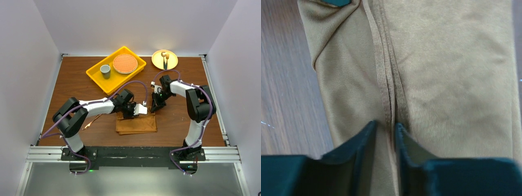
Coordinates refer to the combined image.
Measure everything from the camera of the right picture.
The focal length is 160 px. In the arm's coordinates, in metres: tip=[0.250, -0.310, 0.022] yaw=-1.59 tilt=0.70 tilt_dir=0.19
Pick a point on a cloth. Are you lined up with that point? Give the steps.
Cloth: pixel (444, 73)
Where the gripper would land, going straight down: (385, 125)
Error right in the image: about 0.051 m
Error up in the image: about 0.048 m
Image right, in the arm's axes = (cos(yaw), sin(yaw)) = (cos(-1.59), sin(-1.59)) = (-0.019, -1.000)
Image up, in the arm's axes = (-sin(yaw), cos(yaw)) = (1.000, -0.019)
Move = error right * image right + error up * image up = 0.051 * (-0.019, -1.000) + 0.048 * (1.000, -0.019) = (0.047, -0.052) m
Target = tip + move = (0.250, -0.310) + (0.047, -0.052) = (0.297, -0.362) m
Length of the move = sqrt(0.047^2 + (-0.052)^2) = 0.070 m
Lined up (within 0.02 m)? 0.070 >= 0.02, so no
